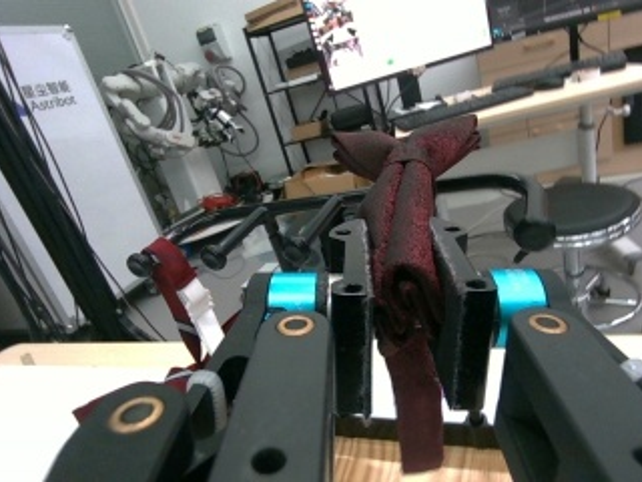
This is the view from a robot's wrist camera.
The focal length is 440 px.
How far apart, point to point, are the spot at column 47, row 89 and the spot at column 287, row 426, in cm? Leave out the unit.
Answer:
236.5
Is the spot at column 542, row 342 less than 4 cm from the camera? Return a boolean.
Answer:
false
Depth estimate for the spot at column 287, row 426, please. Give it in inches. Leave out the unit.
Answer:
2.0
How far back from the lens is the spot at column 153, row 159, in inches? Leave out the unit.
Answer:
111.4
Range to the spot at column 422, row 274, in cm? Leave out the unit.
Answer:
8.9
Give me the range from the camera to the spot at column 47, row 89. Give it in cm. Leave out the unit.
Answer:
197.6
